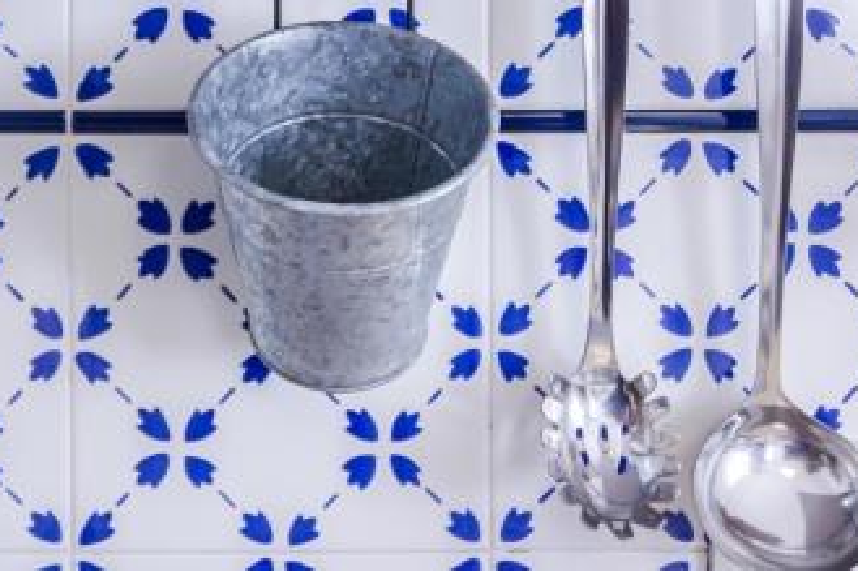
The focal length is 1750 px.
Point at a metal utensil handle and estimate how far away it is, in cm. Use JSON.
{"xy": [775, 108], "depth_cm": 80.4}
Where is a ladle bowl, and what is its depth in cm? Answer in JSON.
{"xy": [786, 491], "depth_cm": 81.7}
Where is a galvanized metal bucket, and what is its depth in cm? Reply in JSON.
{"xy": [340, 189], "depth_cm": 80.2}
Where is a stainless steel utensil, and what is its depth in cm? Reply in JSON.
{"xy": [601, 397], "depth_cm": 81.3}
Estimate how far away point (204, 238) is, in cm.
83.9
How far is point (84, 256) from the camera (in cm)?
84.0
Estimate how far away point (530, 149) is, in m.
0.838
